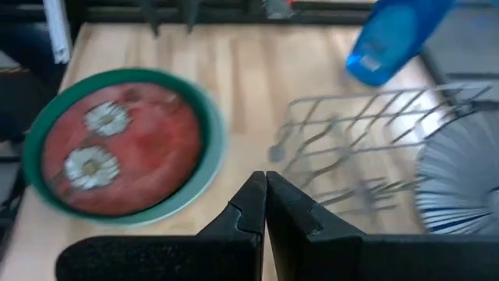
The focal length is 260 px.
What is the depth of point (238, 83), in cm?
48.0
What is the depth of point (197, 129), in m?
0.383
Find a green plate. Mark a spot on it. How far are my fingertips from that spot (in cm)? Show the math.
Where the fingertips would meet: pixel (273, 181), depth ~ 10.9 cm
Green plate: pixel (195, 96), depth ~ 40.3 cm
Ahead = object depth - fingertip depth = 40.3 - 10.9 = 29.4 cm
Right of the fingertips ~ -9.5 cm
Down from the fingertips ~ -8.5 cm
Total distance = sqrt(ahead**2 + right**2 + down**2) = sqrt(29.4**2 + (-9.5)**2 + (-8.5)**2) = 32.0 cm
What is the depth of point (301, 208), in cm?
7.2
